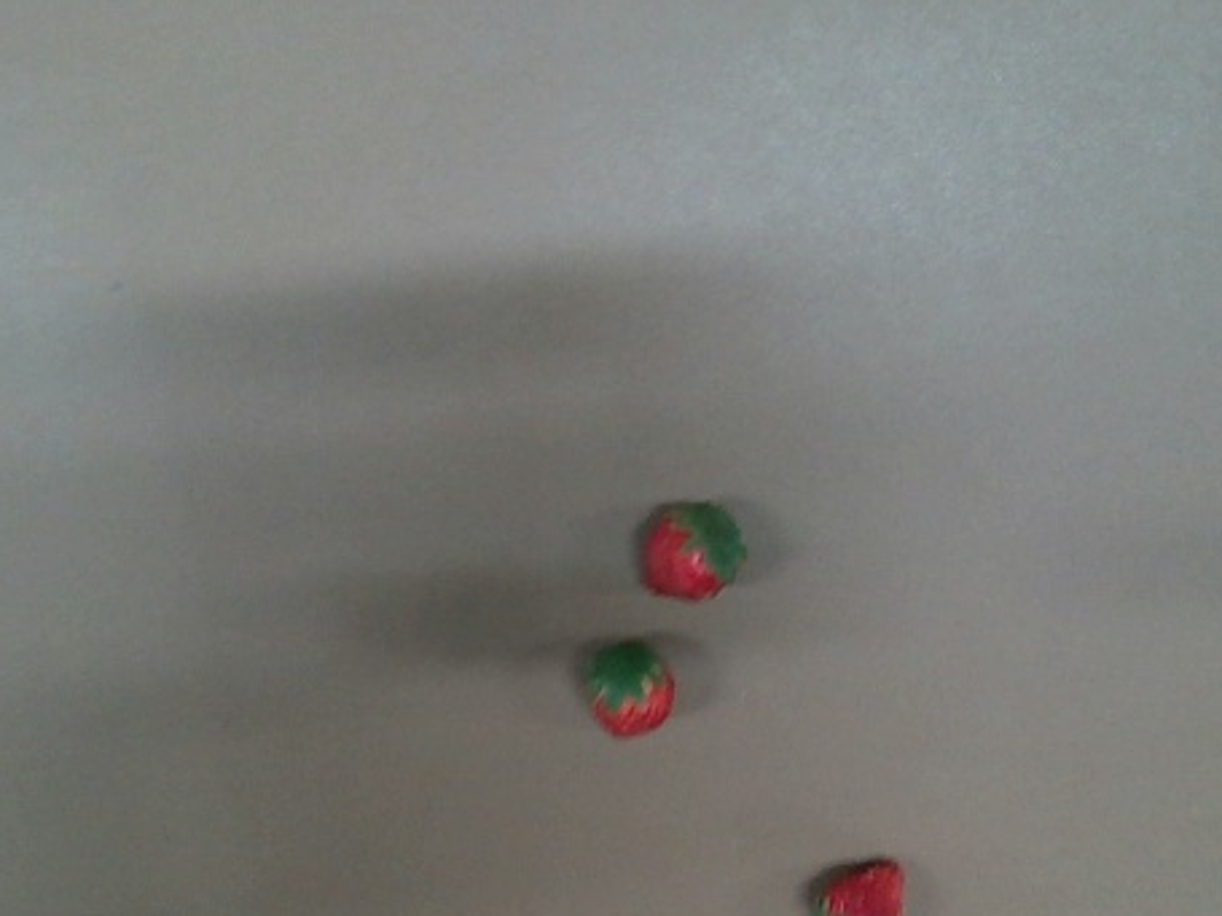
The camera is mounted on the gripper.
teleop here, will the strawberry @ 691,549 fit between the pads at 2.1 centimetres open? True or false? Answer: false
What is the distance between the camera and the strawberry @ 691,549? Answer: 34.7 centimetres
